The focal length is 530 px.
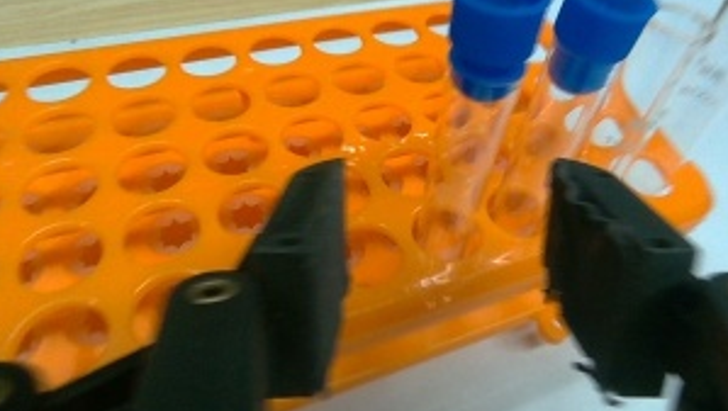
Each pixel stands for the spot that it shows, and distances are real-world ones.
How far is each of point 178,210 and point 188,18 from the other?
0.688ft

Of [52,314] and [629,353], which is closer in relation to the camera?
[629,353]

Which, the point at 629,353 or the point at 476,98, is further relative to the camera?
the point at 476,98

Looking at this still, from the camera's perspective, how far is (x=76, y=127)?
0.523 ft

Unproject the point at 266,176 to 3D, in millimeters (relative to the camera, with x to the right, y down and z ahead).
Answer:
(-27, -8, 148)

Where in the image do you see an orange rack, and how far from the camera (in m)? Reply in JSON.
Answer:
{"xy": [101, 195], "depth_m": 0.142}

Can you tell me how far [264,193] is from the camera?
14.6 cm

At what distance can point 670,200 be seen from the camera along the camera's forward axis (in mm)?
150

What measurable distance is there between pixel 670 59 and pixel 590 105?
0.026 m

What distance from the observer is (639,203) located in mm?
80

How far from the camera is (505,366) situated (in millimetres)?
166

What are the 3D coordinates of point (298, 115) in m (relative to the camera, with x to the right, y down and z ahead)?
(-0.020, -0.028, 0.164)

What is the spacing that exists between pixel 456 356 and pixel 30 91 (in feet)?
0.515

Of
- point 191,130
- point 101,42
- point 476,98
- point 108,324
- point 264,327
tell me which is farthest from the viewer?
point 101,42

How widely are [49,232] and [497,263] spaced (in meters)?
0.112

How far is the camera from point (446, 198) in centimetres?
12.1

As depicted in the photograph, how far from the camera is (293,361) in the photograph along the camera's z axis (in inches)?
3.22

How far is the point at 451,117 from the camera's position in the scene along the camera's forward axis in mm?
103
